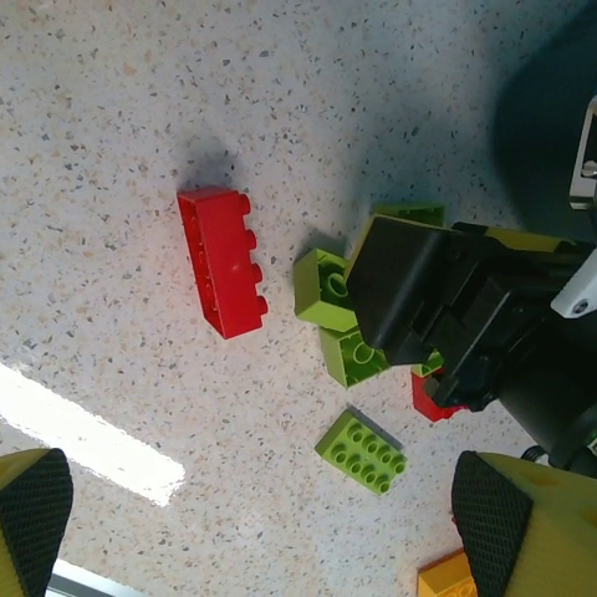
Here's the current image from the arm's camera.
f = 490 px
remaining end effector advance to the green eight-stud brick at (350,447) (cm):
15.6
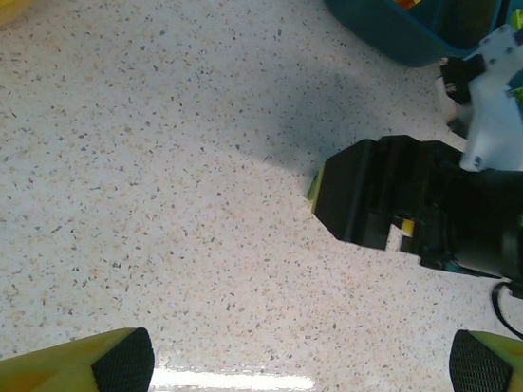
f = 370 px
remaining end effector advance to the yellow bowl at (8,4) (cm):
14.1
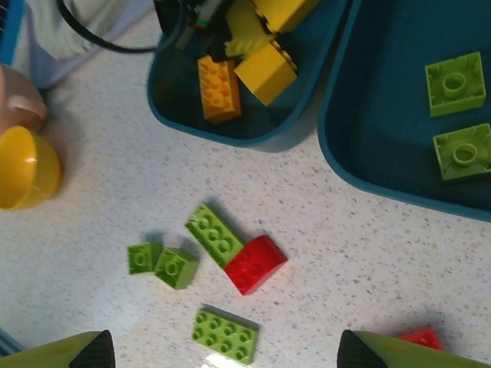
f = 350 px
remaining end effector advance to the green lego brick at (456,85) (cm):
18.8
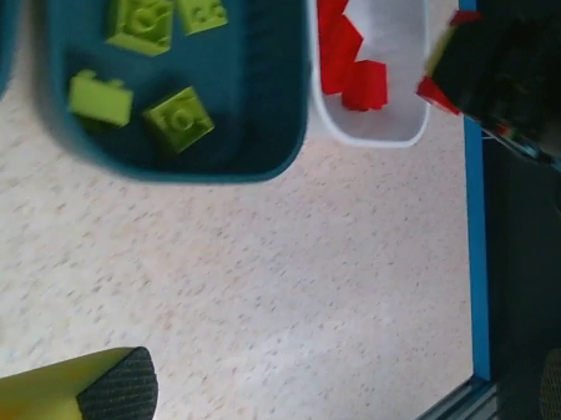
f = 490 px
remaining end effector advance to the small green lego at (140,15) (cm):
24.4
